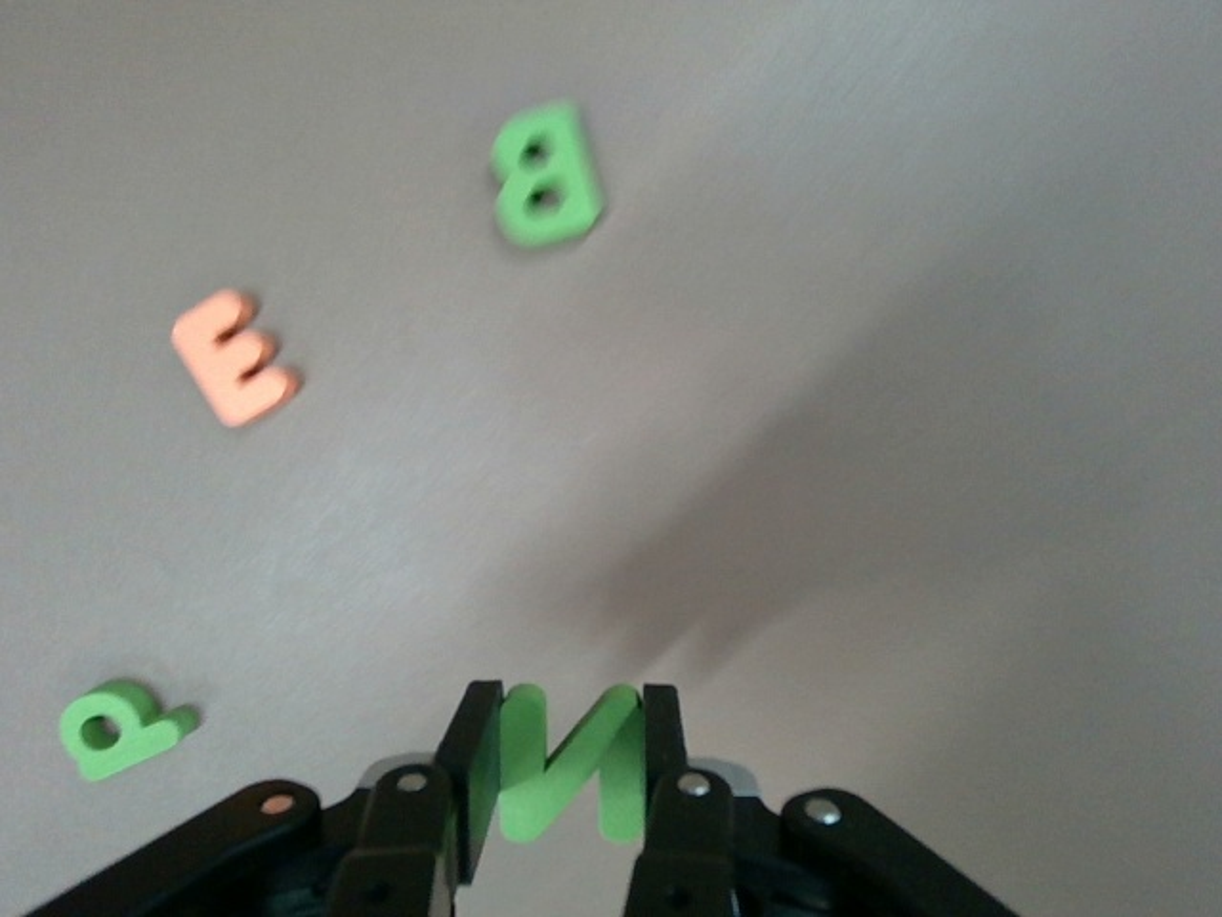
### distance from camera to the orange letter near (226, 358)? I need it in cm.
19.6 cm

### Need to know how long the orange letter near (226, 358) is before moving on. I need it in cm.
3.3 cm

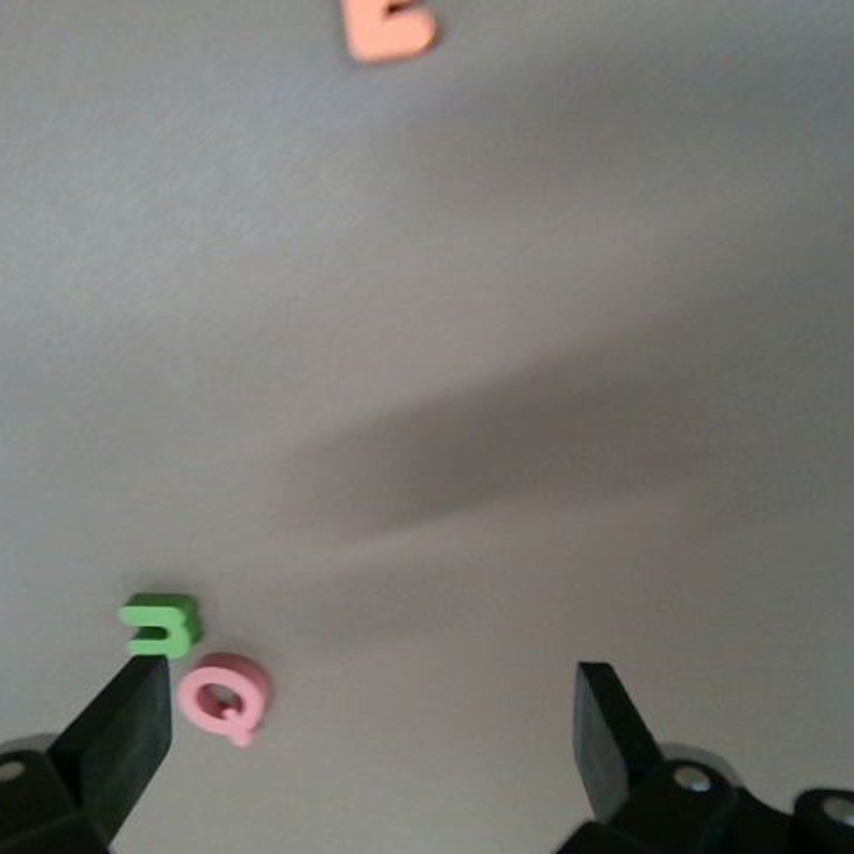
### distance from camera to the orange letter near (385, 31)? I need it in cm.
16.9 cm

